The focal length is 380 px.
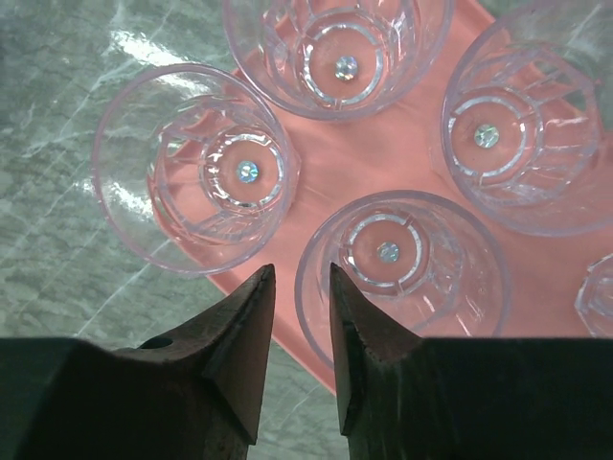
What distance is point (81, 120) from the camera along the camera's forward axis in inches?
9.72

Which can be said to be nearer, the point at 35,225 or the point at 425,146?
the point at 425,146

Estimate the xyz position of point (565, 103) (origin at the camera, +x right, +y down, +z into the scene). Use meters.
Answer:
(0.142, -0.070, 0.210)

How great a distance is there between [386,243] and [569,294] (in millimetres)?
115

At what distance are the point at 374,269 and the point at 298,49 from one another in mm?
140

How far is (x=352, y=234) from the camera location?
0.236 meters

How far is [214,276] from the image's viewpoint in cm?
24.7

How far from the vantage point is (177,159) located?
0.237 meters

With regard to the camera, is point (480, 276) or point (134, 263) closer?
point (480, 276)

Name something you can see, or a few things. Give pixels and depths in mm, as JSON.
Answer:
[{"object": "pink tray", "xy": [330, 158], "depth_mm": 230}]

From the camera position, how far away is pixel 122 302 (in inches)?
10.42

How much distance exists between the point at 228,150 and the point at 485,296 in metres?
0.181

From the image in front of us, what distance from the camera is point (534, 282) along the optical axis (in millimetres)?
227

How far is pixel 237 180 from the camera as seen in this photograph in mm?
238

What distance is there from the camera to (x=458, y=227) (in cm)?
22.6

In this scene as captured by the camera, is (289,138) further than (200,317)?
Yes

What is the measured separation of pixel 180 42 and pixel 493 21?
18.3cm

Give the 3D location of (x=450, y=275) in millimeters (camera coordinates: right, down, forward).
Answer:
(84, 29, 231)
